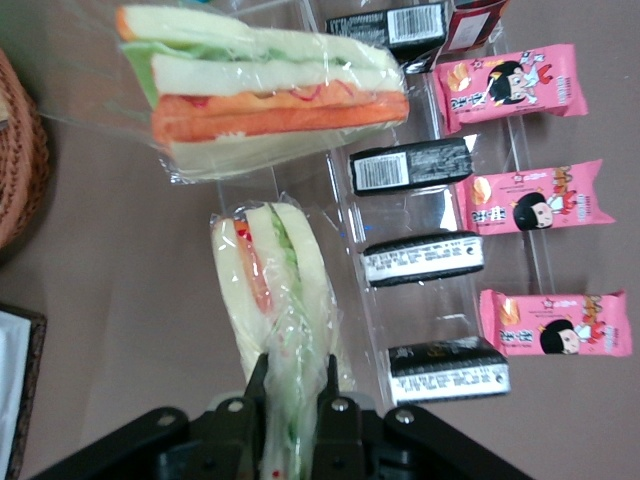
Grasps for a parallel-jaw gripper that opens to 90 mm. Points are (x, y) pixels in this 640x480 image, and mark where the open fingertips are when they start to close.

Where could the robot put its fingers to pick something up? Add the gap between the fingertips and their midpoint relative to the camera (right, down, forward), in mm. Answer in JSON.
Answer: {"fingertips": [[406, 220], [417, 291]], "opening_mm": 51, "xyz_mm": [61, 11, 269]}

